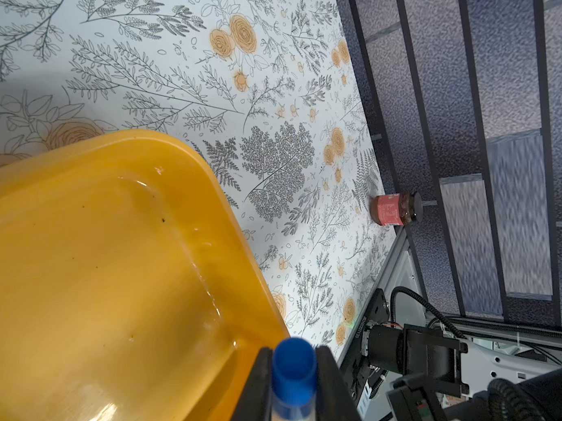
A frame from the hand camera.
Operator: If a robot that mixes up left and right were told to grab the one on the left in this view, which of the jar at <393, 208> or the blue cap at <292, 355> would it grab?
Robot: the jar
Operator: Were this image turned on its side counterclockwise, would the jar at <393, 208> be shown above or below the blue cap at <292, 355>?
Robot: above
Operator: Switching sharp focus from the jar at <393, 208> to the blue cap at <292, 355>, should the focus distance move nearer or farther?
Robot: nearer
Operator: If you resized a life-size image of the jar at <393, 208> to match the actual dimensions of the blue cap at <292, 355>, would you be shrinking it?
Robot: yes
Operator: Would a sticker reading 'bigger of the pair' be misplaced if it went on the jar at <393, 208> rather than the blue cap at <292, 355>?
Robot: no
